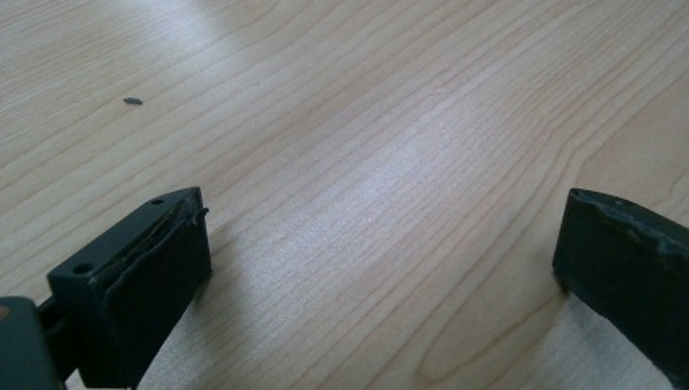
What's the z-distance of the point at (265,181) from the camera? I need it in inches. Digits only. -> 4.3
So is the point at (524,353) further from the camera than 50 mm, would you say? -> Yep.
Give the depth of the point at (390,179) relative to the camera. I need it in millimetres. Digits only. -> 108
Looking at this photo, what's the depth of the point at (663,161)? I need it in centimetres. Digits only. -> 11.0
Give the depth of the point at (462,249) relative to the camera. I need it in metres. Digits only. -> 0.099
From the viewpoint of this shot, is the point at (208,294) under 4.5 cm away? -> Nope.
